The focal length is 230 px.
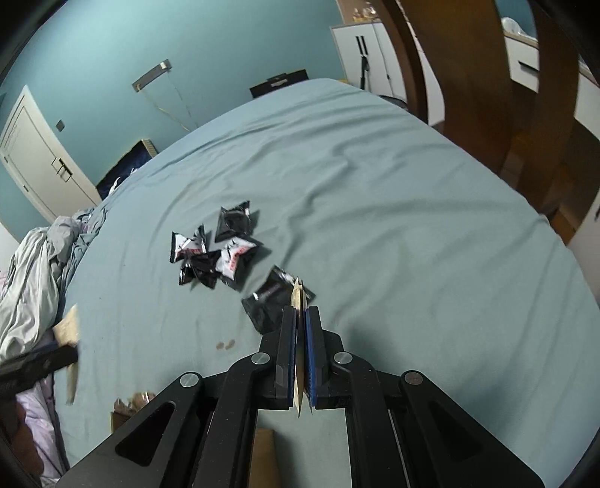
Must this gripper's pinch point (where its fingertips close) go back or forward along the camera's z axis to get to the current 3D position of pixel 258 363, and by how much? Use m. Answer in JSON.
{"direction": "back", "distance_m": 0.053}

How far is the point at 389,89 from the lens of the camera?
1.027 metres

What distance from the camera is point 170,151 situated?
74.3 cm

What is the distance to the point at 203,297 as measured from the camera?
0.286 meters

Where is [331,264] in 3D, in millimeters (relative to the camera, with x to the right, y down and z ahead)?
(34, 11, 254)

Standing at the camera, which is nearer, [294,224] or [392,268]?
[392,268]

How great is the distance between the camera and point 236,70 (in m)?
1.216

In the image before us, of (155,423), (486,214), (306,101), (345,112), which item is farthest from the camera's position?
(306,101)

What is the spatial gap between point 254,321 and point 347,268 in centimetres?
11.3

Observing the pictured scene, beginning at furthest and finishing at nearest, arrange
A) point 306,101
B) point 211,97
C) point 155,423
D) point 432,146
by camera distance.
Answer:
point 211,97
point 306,101
point 432,146
point 155,423

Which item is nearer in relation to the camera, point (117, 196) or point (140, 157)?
point (117, 196)

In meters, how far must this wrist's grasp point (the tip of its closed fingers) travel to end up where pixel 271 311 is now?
0.107

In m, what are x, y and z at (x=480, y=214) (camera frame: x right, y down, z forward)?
(0.225, -0.050, 0.221)

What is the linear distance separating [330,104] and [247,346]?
573 millimetres

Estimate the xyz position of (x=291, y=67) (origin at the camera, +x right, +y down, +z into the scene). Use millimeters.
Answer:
(-61, -1365, 1277)

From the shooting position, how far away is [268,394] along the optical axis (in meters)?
0.066

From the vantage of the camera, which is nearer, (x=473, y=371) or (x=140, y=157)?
(x=473, y=371)

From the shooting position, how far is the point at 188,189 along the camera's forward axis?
1.547 ft

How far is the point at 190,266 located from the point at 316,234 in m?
0.172

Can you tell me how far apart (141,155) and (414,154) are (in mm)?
1891

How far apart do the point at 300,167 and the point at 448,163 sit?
244 mm

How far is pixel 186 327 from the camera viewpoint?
0.268 m

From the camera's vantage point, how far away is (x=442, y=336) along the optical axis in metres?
0.173

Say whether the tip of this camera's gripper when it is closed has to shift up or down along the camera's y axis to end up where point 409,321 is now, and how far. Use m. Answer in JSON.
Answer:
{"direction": "down", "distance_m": 0.025}

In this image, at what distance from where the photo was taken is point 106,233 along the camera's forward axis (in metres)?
0.560

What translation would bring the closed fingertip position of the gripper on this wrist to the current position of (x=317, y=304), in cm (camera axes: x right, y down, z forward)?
(1.7, 1.4, 10.5)

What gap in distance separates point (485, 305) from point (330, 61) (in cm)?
186.4
